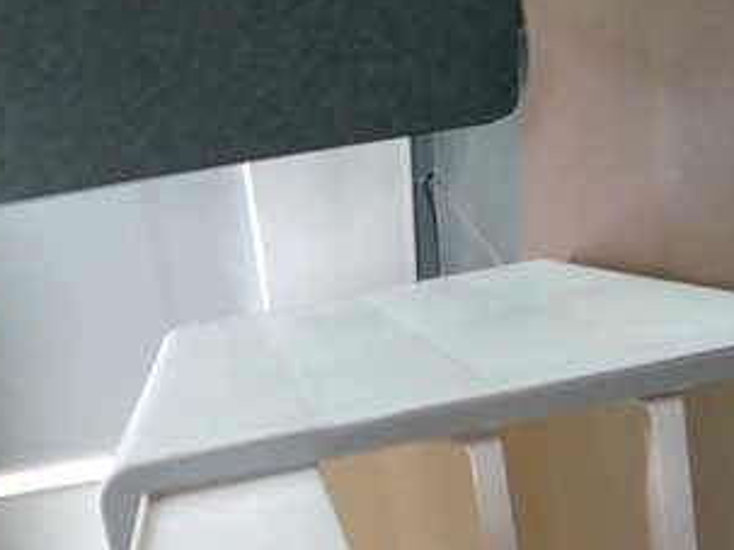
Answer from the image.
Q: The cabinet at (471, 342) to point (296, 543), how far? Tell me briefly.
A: The cabinet at (471, 342) and point (296, 543) sit about 18.3 centimetres from each other.
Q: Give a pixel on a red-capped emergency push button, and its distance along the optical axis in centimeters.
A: This photo doesn't show any red-capped emergency push button.
